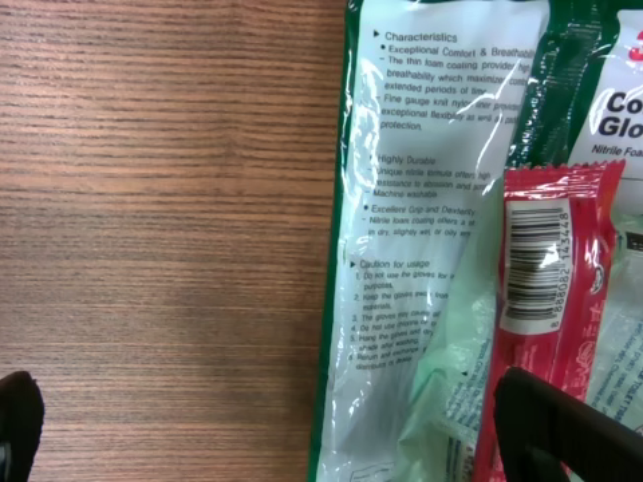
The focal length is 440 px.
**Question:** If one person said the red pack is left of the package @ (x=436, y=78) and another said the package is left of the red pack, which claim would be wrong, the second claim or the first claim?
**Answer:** the first claim

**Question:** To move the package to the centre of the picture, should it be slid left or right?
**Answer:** left

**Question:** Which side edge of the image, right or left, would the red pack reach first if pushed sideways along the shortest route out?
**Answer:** right

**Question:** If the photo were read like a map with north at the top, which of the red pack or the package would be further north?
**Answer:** the package

